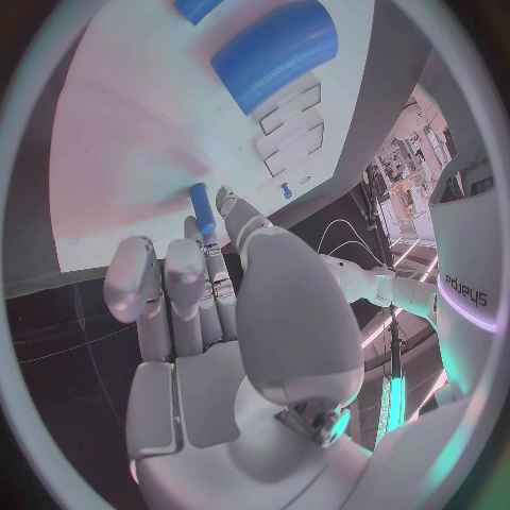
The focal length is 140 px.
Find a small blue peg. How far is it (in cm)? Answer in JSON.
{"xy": [201, 208], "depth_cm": 12.7}
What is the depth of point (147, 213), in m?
0.138
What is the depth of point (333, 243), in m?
0.643
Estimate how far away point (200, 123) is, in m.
0.088
